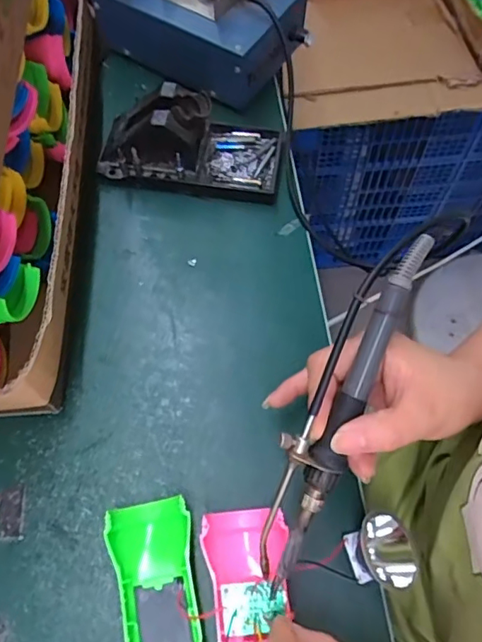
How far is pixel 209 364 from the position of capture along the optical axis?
0.39 meters

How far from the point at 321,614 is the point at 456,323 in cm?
95.8

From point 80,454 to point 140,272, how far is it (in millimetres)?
149

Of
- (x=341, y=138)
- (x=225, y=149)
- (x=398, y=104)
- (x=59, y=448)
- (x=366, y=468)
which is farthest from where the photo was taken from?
(x=341, y=138)

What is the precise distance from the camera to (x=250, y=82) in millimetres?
461

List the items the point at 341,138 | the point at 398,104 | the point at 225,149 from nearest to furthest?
the point at 225,149, the point at 398,104, the point at 341,138

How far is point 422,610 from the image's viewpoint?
1.252 feet

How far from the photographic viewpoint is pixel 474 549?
0.886ft

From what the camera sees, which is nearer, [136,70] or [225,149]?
[225,149]

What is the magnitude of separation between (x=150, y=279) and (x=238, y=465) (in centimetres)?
16.1

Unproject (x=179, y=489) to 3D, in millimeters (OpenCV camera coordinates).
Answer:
(-42, 114, 357)

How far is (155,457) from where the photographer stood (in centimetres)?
36.5

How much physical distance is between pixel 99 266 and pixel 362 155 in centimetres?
62.6

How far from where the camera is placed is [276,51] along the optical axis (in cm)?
46.2

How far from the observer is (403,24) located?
0.80m

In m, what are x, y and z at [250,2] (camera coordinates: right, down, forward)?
(0.009, -0.280, 0.437)

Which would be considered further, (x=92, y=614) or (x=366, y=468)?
(x=92, y=614)

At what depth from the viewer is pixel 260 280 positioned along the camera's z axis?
1.387ft

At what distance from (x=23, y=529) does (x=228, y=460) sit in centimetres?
14.2

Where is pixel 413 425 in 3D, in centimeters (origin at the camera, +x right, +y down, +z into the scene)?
(8.7, 5.3, 27.5)

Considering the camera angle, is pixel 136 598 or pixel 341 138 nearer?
pixel 136 598

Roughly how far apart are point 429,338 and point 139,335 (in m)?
0.92

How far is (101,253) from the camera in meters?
0.43
